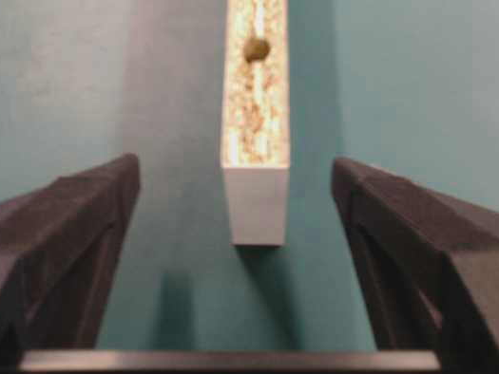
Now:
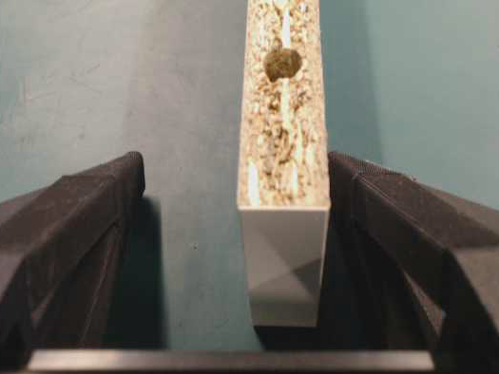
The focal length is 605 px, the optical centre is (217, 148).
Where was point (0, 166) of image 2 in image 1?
[22, 116]
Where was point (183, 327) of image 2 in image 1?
[183, 247]
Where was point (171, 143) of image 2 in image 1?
[167, 96]
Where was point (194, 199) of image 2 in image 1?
[188, 144]
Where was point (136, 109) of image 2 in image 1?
[136, 65]
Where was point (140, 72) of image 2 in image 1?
[137, 31]
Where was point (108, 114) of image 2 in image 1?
[112, 69]
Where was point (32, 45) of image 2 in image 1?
[39, 3]
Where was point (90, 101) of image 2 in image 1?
[95, 57]
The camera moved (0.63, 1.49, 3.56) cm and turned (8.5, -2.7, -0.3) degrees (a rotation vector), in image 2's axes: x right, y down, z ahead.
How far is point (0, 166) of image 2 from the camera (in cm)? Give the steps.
Match in image 1: (22, 116)
Lens distortion: small
Without the rotation = (22, 116) rotated by (-8.5, 2.7, 0.3) degrees = (52, 205)
Parallax in x = 52 − 0 = 52 px
Pixels from centre = 52 − 217 = -165 px
Depth = (focal length × move right − pixels from centre × move ahead) ÷ parallax = (605 × 0.63 − (-165) × 3.56) ÷ 52 = (381.15 − (-587.4)) ÷ 52 = 968.55 ÷ 52 = 18.6 cm
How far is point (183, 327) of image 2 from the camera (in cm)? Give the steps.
Match in image 1: (183, 247)
Lens distortion: small
Without the rotation = (183, 247) rotated by (-8.5, 2.7, 0.3) degrees = (210, 342)
Parallax in x = 210 − 183 = 27 px
Pixels from centre = 210 − 217 = -7 px
Depth = (focal length × move right − pixels from centre × move ahead) ÷ parallax = (605 × 0.63 − (-7) × 3.56) ÷ 27 = (381.15 − (-24.92)) ÷ 27 = 406.07 ÷ 27 = 15.0 cm
